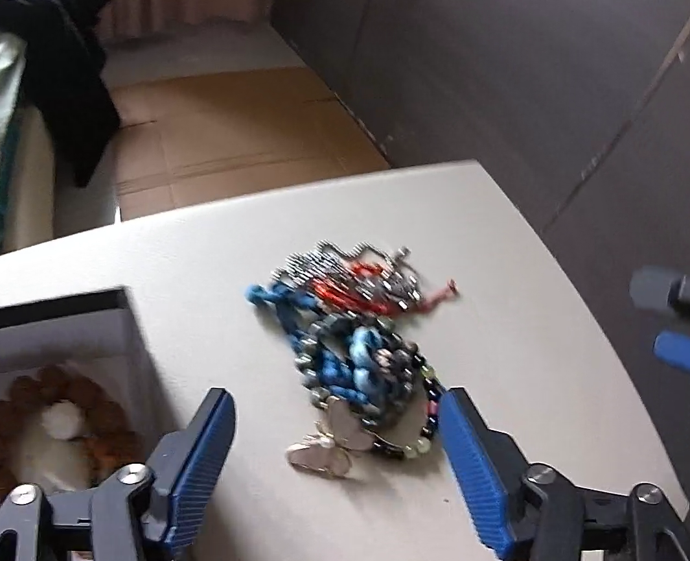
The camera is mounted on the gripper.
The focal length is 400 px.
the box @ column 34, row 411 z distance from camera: 13 centimeters
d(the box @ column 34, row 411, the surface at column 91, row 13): 109 centimeters
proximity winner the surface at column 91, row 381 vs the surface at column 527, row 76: the surface at column 91, row 381
